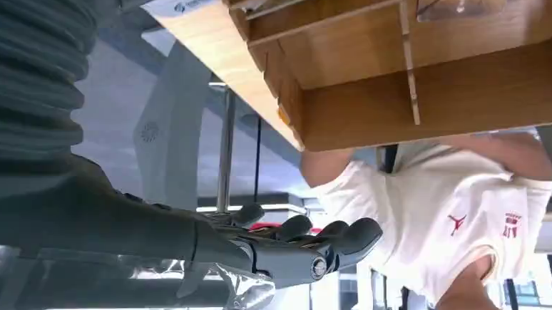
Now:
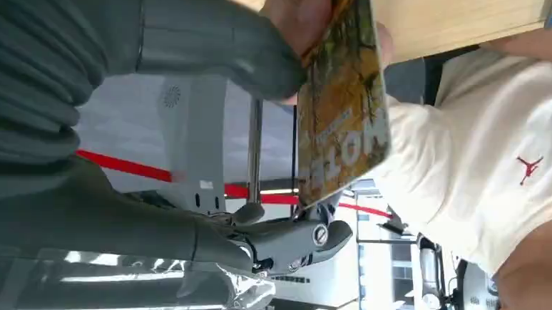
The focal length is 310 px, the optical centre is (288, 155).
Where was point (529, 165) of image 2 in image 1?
[457, 221]
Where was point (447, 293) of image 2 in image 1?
out of view
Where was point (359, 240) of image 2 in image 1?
hidden
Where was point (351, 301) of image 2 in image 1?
out of view
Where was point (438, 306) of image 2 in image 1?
out of view
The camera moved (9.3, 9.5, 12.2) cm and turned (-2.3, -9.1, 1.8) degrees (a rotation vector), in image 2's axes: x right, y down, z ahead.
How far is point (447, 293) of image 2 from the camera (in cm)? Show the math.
In image 1: out of view, so can't triangulate
Depth ≈ 159.1 cm
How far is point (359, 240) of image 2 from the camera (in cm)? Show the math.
In image 1: hidden, so can't triangulate
Depth ≈ 620.6 cm
